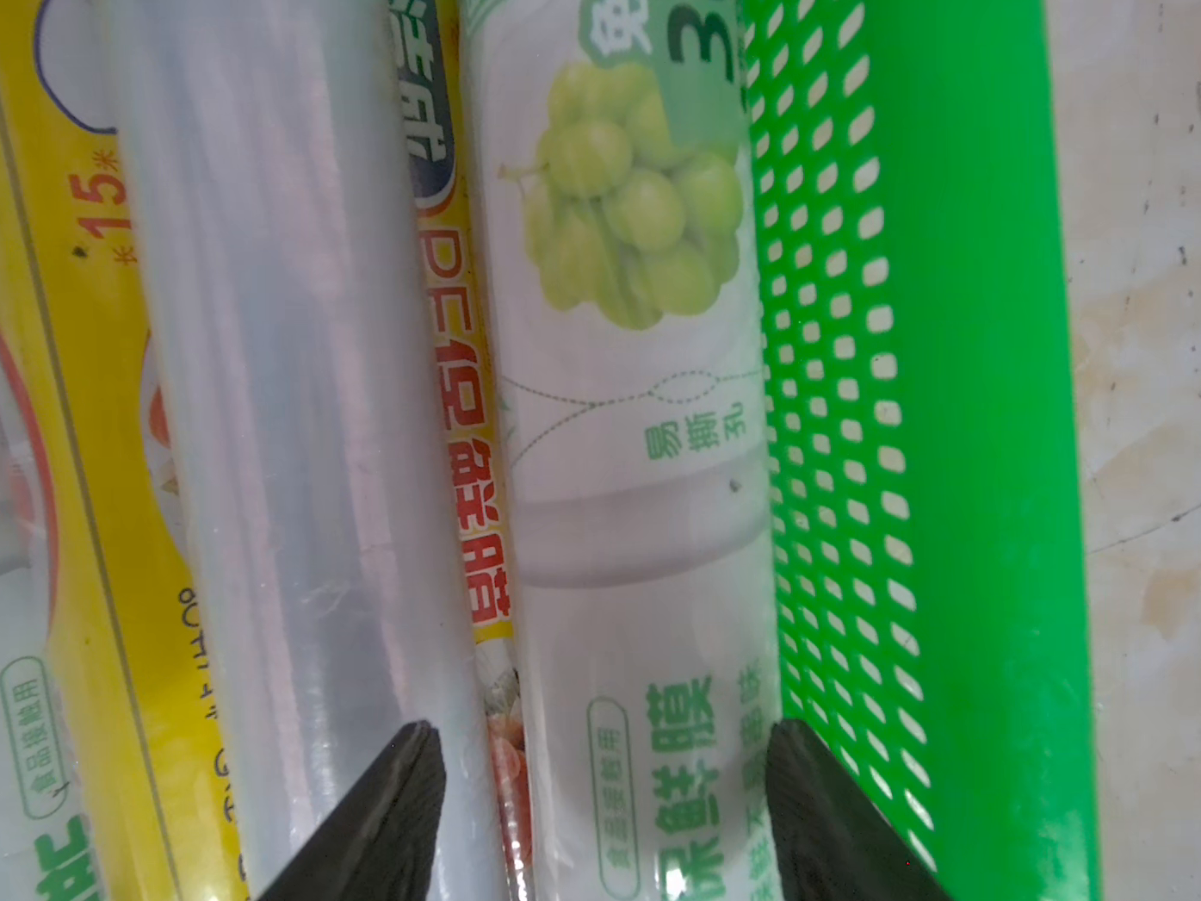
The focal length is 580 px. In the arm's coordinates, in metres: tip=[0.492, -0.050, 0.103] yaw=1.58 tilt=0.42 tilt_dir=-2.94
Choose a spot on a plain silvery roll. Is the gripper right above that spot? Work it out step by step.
Plain silvery roll: pixel (246, 22)
Spot straight below the gripper: (595, 757)
Offset right in the image: about -0.048 m
Offset up in the image: about 0.104 m
Image right, in the arm's axes = (cos(yaw), sin(yaw)) = (cos(1.58), sin(1.58)) = (-0.009, 1.000)
Image up, in the arm's axes = (-sin(yaw), cos(yaw)) = (-1.000, -0.009)
Move = offset right * image right + offset up * image up = -0.048 * (-0.009, 1.000) + 0.104 * (-1.000, -0.009) = (-0.104, -0.049) m
Target = tip + move = (0.492, -0.050) + (-0.104, -0.049) = (0.388, -0.099) m
Length of the move = sqrt((-0.104)^2 + (-0.049)^2) = 0.115 m
Lined up (within 0.02 m)? 0.115 >= 0.02, so no
